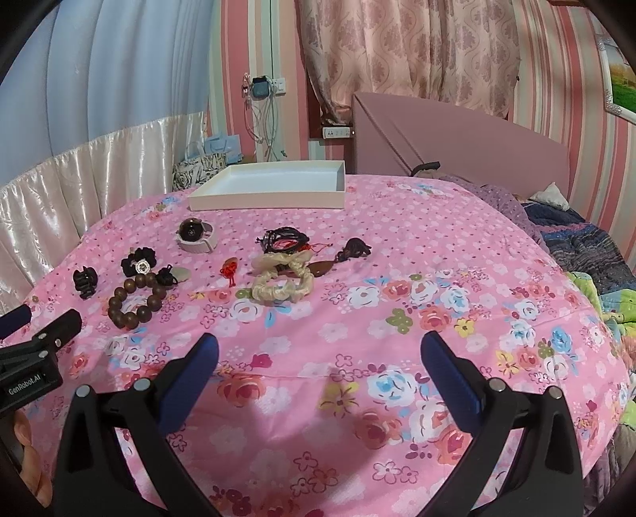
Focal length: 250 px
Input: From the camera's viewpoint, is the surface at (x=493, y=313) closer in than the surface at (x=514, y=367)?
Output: No.
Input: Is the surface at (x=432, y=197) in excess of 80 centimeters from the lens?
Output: No.
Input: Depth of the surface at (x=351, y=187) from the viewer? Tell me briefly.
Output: The distance between the lens and the surface at (x=351, y=187) is 52.6 centimeters.
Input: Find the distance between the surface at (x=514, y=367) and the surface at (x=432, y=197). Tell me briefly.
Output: The surface at (x=432, y=197) lies at a distance from the surface at (x=514, y=367) of about 40.8 centimeters.
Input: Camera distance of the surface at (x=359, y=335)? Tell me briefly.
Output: The surface at (x=359, y=335) appears at a camera distance of 21.4 centimeters.
